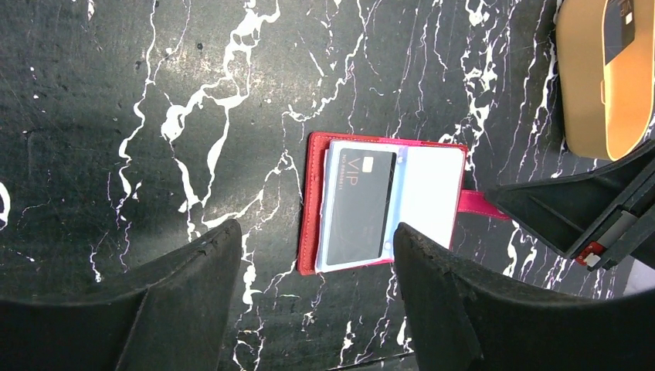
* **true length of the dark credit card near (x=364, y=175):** 8.5 cm
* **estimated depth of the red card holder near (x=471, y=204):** 31.1 cm
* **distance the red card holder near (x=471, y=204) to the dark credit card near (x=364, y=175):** 13.1 cm
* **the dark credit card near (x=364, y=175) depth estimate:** 24.3 cm
